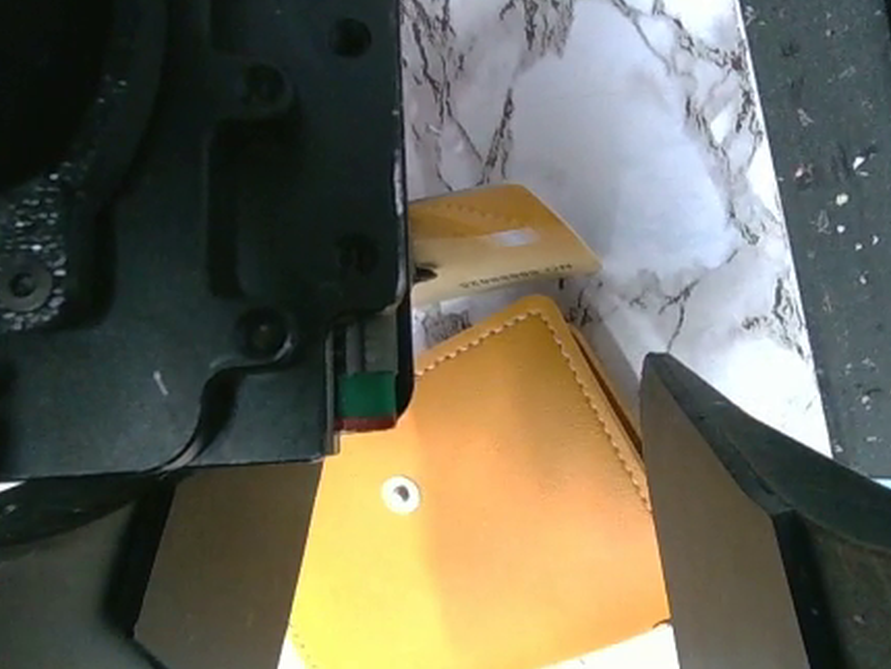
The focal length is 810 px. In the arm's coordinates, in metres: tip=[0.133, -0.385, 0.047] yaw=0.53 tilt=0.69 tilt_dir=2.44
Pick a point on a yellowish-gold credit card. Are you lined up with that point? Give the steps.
Yellowish-gold credit card: pixel (487, 237)
Where the gripper would land, going straight down: (515, 334)
Offset right in the picture ≈ 0.001 m
Offset up in the picture ≈ 0.025 m
Picture right, in the arm's axes = (cos(yaw), sin(yaw)) = (cos(0.53), sin(0.53)) = (0.863, 0.506)
Picture up, in the arm's axes = (-sin(yaw), cos(yaw)) = (-0.506, 0.863)
Move = offset right × picture right + offset up × picture up = 0.001 × (0.863, 0.506) + 0.025 × (-0.506, 0.863) = (-0.012, 0.022) m
Goal = tip + move = (0.133, -0.385) + (-0.012, 0.022) = (0.121, -0.363) m
Distance to move = √((-0.012)² + 0.022²) = 0.025 m
Lined up (within 0.02 m)? 0.025 ≥ 0.02, so no
